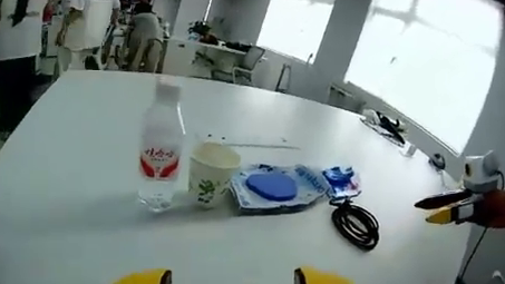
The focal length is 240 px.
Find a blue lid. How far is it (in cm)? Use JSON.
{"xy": [274, 186], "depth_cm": 42.7}
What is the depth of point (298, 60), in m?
3.345
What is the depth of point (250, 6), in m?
4.381
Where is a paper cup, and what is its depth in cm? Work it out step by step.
Position in the image: (215, 162)
Edges: (196, 202), (222, 145)
Apparent size = √((222 - 196)² + (202 - 145)²) = 63 px
Actual size ≈ 9.3 cm
Depth = focal length × actual size / apparent size = 240 × 9.3 / 63 = 35.4 cm
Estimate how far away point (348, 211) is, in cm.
42.9
